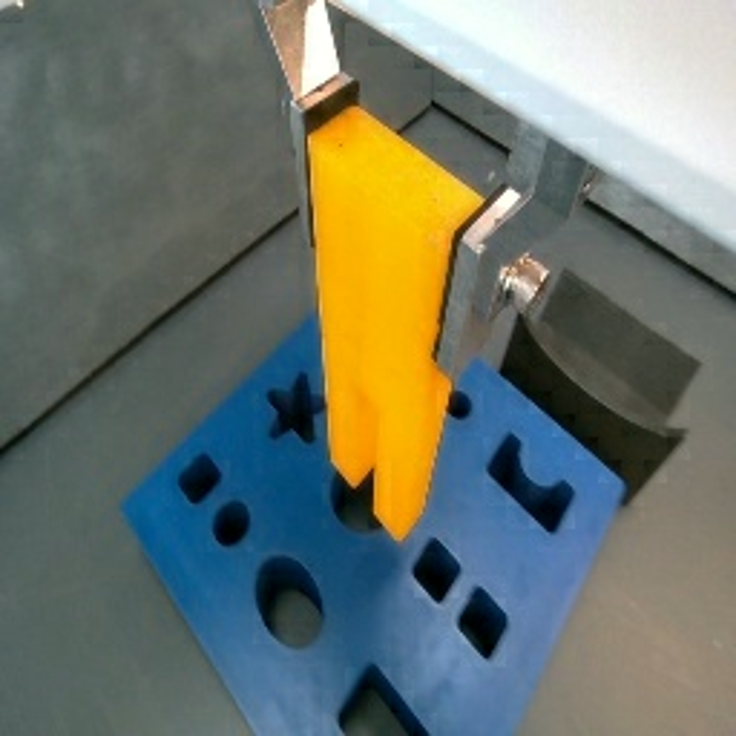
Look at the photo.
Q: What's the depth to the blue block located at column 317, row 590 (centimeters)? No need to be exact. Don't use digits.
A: twenty-five centimetres
